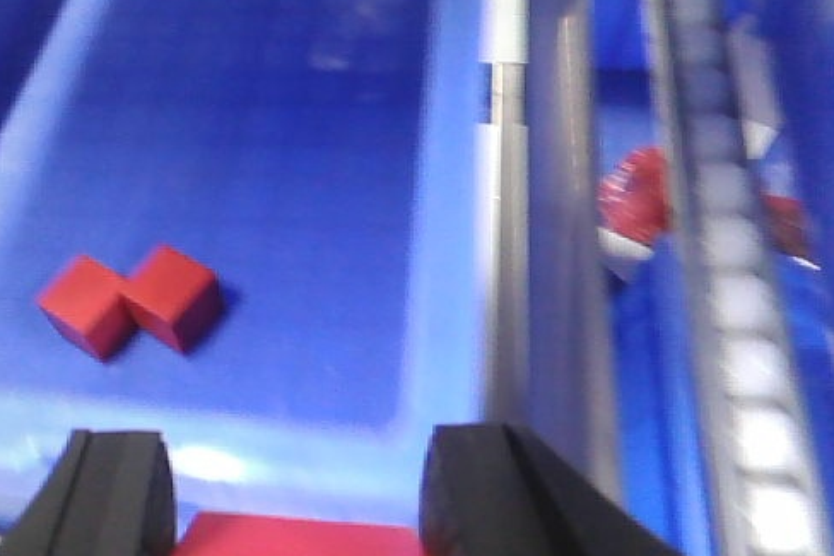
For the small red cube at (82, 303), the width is 4.7 cm.
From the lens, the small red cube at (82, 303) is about 42.6 cm away.
